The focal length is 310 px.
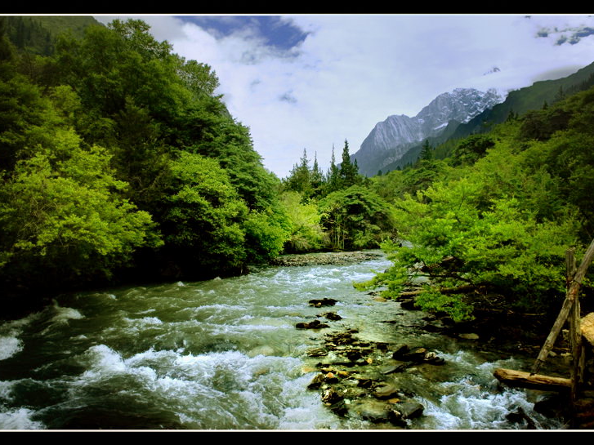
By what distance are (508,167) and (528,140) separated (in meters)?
4.35

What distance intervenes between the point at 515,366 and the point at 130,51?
48.0 feet

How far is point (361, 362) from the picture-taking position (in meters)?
4.54

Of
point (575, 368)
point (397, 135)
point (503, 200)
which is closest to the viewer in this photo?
point (575, 368)

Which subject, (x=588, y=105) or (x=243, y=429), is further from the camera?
(x=588, y=105)

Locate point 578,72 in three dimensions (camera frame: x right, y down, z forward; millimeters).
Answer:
(3992, -2138, 4415)

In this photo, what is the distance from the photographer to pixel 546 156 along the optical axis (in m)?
8.95

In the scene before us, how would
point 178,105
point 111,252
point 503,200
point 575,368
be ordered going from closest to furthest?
1. point 575,368
2. point 503,200
3. point 111,252
4. point 178,105

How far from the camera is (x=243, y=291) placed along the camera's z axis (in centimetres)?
905

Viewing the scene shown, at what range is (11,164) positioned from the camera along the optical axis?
18.0 ft

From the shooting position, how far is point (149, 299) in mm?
8007

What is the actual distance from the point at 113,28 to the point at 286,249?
43.1 feet

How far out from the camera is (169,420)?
3268 millimetres

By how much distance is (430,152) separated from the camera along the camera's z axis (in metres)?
36.8

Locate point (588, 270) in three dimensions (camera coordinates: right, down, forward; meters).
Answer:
(4.09, 0.68, 4.37)

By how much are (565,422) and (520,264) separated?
84.3 inches

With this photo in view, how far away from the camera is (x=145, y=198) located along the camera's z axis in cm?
957

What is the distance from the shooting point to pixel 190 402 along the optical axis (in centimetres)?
359

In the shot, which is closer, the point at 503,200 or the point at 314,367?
the point at 314,367

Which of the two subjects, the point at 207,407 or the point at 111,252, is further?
the point at 111,252

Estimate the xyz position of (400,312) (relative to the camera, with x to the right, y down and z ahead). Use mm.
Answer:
(2402, 2088, 7136)

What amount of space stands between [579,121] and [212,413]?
7.71 metres

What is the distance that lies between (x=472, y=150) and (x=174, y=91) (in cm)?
2250
